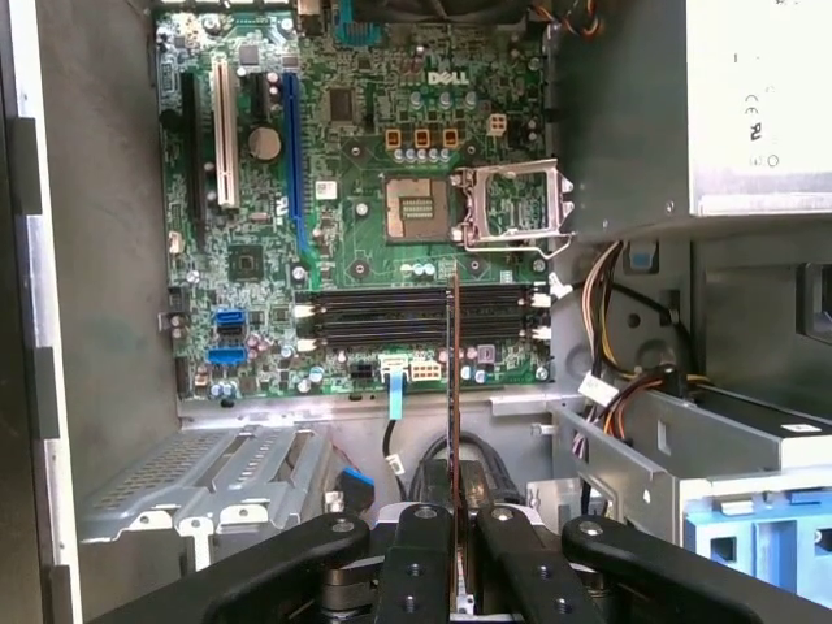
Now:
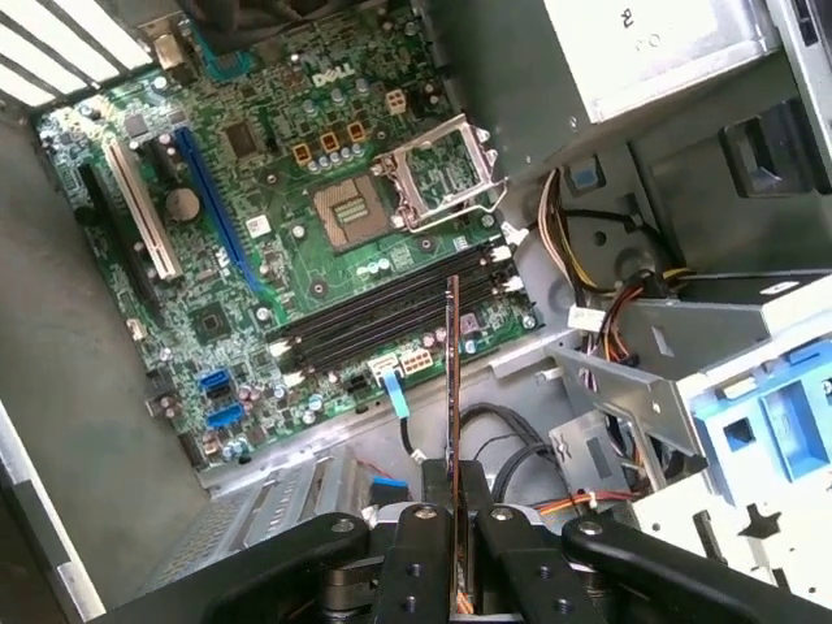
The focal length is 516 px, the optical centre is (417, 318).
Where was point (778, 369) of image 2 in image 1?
[777, 503]
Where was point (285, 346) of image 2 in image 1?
[309, 311]
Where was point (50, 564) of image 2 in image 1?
[39, 434]
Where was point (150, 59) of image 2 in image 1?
[287, 0]
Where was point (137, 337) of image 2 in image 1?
[173, 250]
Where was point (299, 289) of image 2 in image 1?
[341, 263]
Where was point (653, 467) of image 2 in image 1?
hidden
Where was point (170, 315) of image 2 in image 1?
[212, 241]
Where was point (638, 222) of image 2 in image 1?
[675, 319]
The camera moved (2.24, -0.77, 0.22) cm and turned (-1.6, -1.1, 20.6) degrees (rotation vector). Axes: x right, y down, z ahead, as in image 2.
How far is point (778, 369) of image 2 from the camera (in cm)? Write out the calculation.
Same point in image 1: (777, 503)
Lens distortion: small
Corrected for the turn = (777, 503) rotated by (1.6, 1.1, -20.6) degrees = (830, 349)
Parallax in x = 830 - 778 = 52 px
Pixels from centre = 830 - 417 = 413 px
Depth = (focal length * move right - pixels from centre * move ahead) / parallax = (516 * 2.24 - 413 * 0.22) / 52 = (1155.84 - 90.86) / 52 = 1064.98 / 52 = 20.5 cm
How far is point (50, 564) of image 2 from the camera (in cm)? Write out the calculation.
Same point in image 1: (39, 434)
Lens distortion: small
Corrected for the turn = (39, 434) rotated by (1.6, 1.1, -20.6) degrees = (118, 539)
Parallax in x = 118 - 50 = 68 px
Pixels from centre = 118 - 417 = -299 px
Depth = (focal length * move right - pixels from centre * move ahead) / parallax = (516 * 2.24 - (-299) * 0.22) / 68 = (1155.84 - (-65.78)) / 68 = 1221.62 / 68 = 18.0 cm
